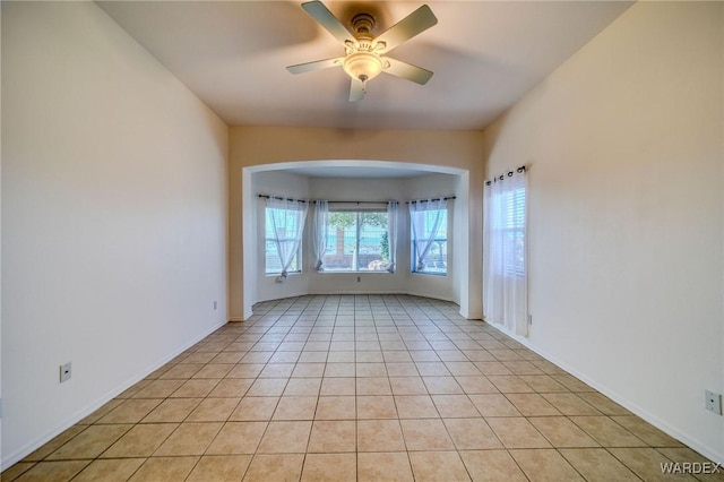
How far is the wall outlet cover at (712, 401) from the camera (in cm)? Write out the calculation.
Opposite edges: (705, 390), (721, 415)
Actual span ≈ 16.2 cm
Apparent span = √((721 − 705)² + (415 − 390)²) = 30 px
Focal length ≈ 290 px
Distance from the camera = focal length × actual span / apparent span = 290 × 16.2 / 30 = 156.6 cm
